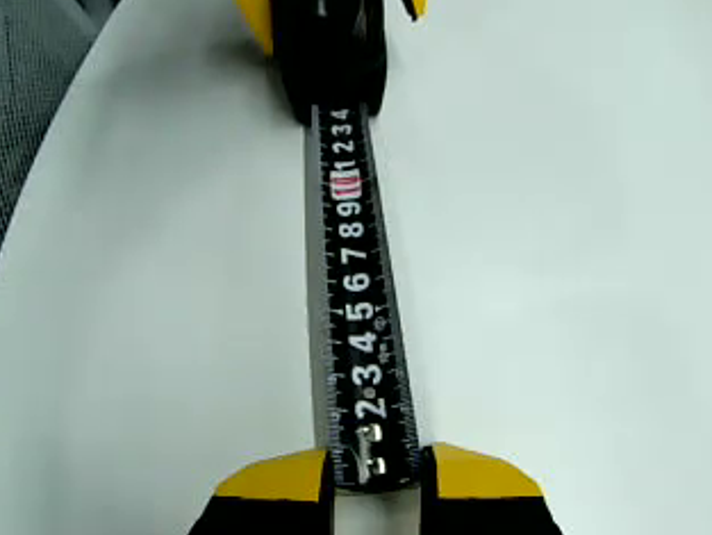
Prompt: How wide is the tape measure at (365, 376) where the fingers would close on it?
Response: approx. 2.2 centimeters

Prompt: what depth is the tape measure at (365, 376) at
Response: approx. 12.9 centimeters

